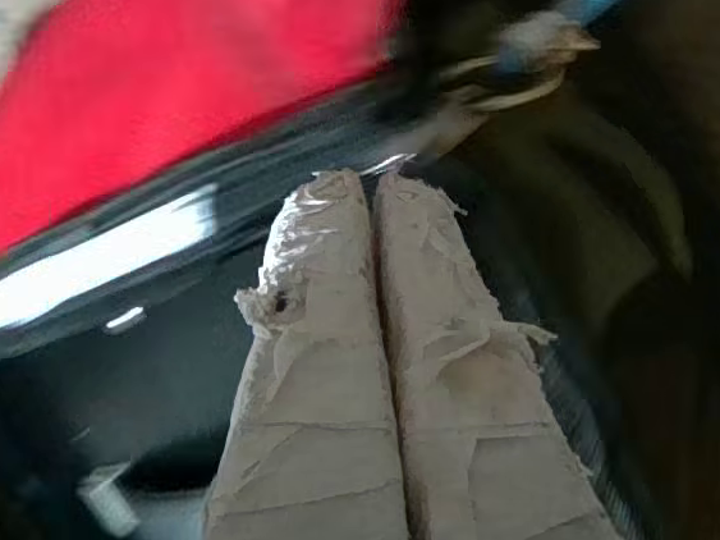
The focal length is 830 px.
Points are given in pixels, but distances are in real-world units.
Between pixel (518, 214) and pixel (537, 306), the distance is 22 millimeters.
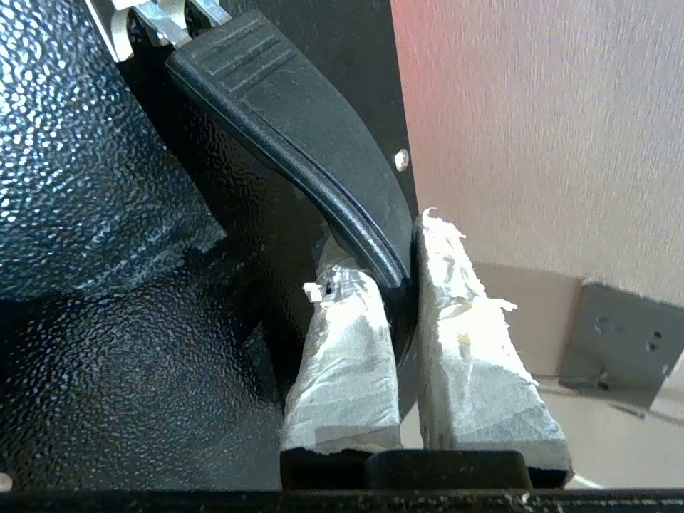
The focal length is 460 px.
Between pixel (164, 328) and pixel (601, 112), the distance is 328 millimeters.
